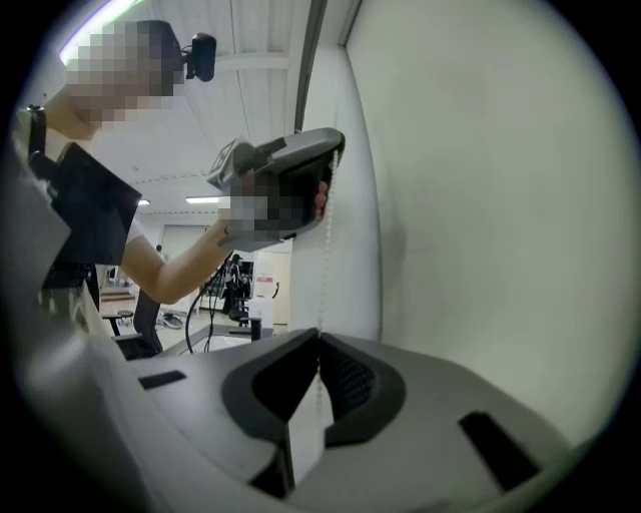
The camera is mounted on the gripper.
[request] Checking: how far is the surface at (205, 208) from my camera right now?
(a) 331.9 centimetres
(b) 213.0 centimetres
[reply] (a)
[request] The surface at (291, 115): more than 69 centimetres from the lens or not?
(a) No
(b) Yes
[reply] (b)
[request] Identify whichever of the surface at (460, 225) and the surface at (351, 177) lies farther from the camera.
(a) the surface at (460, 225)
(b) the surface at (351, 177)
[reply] (b)
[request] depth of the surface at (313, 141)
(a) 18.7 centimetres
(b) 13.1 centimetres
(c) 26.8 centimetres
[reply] (b)
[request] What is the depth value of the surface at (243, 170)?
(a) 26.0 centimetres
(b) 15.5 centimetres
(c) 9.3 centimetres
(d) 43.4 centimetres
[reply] (b)
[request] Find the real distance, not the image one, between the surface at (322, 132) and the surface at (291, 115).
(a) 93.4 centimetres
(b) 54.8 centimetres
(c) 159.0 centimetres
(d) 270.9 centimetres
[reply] (c)
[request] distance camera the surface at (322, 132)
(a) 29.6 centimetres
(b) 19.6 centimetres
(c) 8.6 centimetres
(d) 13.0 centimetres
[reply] (d)
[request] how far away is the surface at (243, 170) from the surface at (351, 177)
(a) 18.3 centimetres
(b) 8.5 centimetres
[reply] (a)
